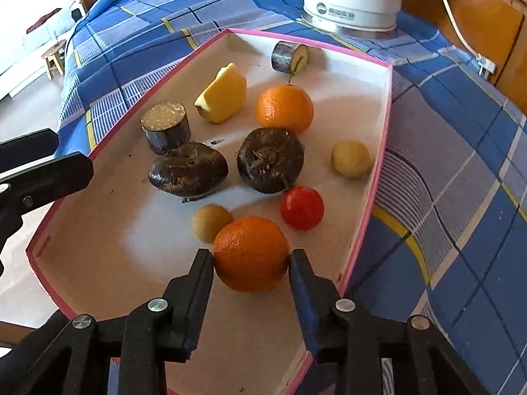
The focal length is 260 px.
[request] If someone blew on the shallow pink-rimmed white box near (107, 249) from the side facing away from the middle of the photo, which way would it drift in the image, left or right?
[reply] right
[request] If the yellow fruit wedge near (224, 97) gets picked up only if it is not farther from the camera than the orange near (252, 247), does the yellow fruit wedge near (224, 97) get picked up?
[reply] no
